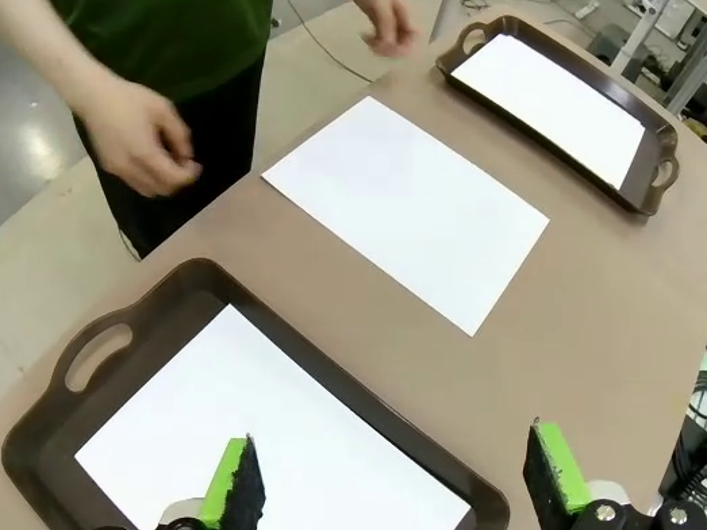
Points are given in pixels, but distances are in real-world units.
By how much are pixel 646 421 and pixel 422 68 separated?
0.58 m

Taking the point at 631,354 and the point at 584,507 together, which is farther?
the point at 631,354

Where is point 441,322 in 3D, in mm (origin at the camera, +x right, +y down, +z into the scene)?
(91, 59, 498)

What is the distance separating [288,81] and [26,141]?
1081mm

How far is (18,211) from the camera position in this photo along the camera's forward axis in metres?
1.39

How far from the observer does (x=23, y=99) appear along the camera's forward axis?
1649mm

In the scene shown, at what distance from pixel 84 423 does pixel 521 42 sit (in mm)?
879

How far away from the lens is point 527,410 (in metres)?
0.46

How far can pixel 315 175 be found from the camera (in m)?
0.56

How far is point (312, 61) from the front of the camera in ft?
6.54

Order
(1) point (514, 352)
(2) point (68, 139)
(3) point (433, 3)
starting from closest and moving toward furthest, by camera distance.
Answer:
(1) point (514, 352), (2) point (68, 139), (3) point (433, 3)

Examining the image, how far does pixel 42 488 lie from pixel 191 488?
143 mm

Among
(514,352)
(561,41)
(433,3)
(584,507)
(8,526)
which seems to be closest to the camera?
(584,507)

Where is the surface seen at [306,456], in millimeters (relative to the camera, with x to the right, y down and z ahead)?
(-42, 167, 405)

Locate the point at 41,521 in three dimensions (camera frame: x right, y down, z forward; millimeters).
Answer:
(-284, 225, 332)

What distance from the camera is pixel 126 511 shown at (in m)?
0.35

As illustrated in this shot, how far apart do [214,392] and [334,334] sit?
0.13 metres

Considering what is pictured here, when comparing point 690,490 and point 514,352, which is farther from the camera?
point 690,490

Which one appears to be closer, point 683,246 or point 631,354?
point 631,354

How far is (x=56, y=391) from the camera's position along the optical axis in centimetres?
37.3

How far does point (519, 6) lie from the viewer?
258.0 cm

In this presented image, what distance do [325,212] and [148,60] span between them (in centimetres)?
31.4

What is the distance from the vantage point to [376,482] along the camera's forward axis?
1.322 feet
